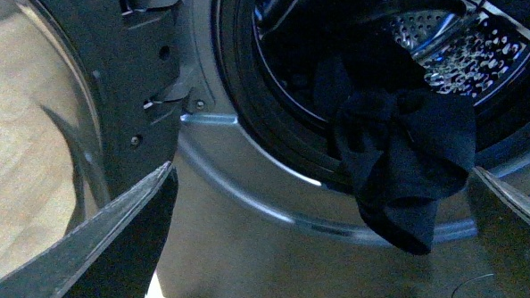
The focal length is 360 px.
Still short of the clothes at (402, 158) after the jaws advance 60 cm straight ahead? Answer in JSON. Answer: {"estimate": false}
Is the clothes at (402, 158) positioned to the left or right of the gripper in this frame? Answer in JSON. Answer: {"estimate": "right"}
